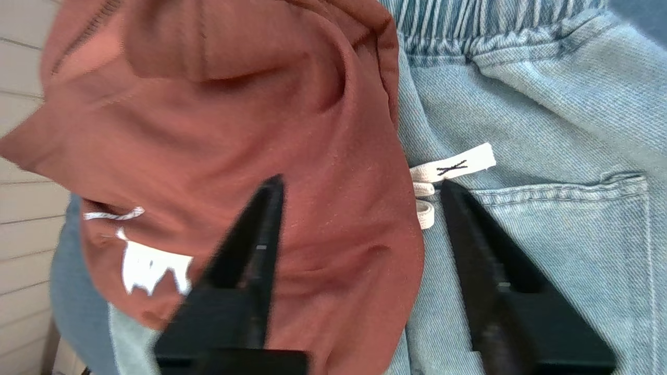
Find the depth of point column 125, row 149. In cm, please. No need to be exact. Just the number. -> 18
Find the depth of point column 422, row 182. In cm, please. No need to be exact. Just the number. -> 18
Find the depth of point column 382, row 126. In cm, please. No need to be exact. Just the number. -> 15
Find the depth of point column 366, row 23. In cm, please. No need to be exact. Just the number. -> 15
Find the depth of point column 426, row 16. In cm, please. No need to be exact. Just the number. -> 16
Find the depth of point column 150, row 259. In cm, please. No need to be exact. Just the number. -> 22
